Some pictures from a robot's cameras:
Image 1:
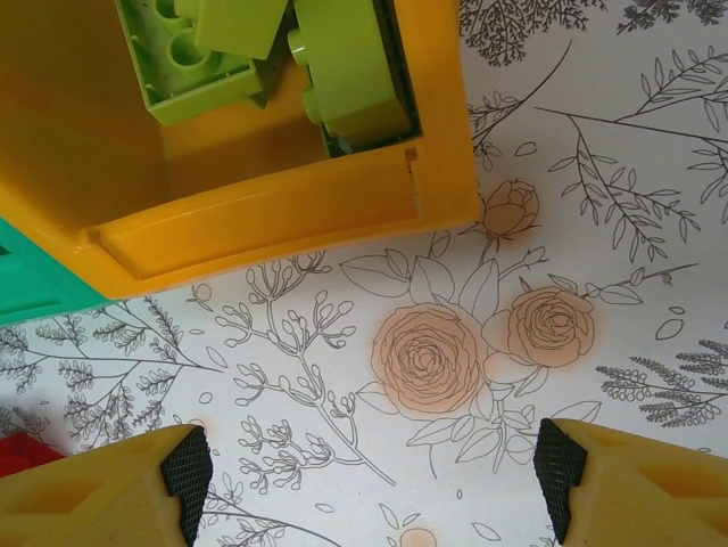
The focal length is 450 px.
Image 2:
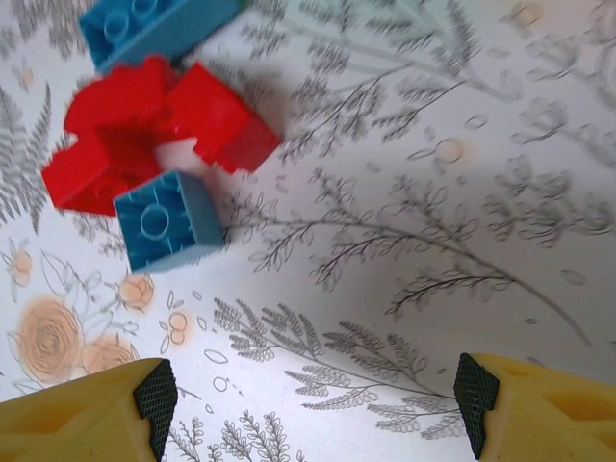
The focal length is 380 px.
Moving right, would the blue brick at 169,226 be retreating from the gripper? no
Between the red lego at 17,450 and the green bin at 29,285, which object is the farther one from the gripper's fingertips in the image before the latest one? red lego
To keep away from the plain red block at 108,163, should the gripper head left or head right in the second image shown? right
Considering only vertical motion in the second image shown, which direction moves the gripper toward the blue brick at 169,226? up
